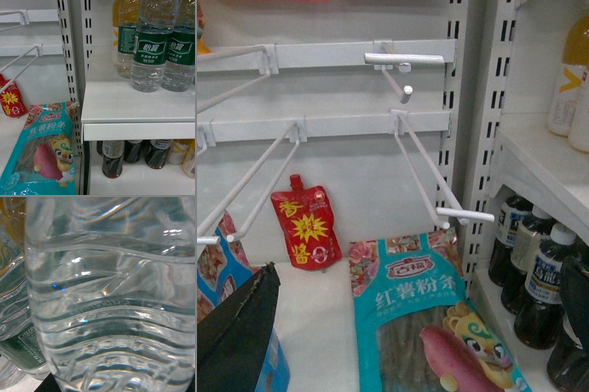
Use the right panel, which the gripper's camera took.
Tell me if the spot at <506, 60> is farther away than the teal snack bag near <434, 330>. yes
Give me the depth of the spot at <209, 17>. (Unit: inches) around 16.9in
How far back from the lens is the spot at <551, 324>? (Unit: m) around 0.506m
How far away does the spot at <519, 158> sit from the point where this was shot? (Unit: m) around 0.483m
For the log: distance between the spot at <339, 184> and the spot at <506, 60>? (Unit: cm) around 32.0cm
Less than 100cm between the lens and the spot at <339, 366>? yes
